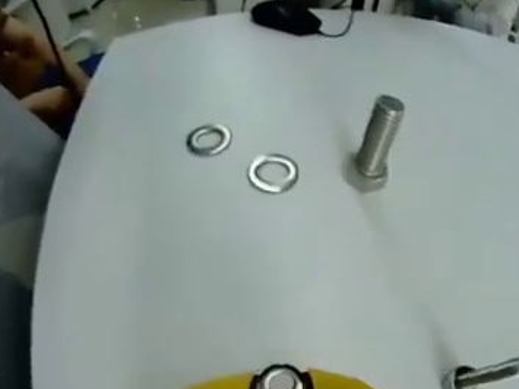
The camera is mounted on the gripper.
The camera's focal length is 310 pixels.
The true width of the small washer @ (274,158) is 1.4 inches.
